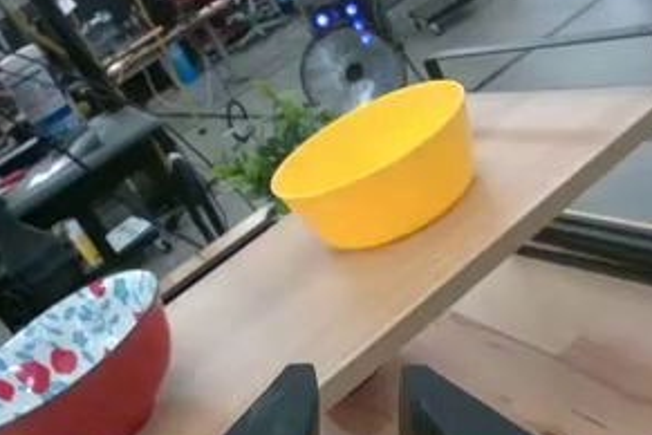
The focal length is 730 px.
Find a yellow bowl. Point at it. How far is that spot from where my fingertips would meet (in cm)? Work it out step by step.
Where the fingertips would meet: at (357, 388), depth ≈ 10.9 cm
Yellow bowl: at (377, 173), depth ≈ 36.3 cm
Ahead = object depth - fingertip depth = 36.3 - 10.9 = 25.4 cm
Right of the fingertips ≈ 3.5 cm
Down from the fingertips ≈ -6.4 cm
Straight-line distance = √(ahead² + right² + down²) = √(25.4² + 3.5² + (-6.4)²) = 26.4 cm
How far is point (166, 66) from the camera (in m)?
4.19
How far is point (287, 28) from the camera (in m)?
4.44
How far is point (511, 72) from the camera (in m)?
3.55
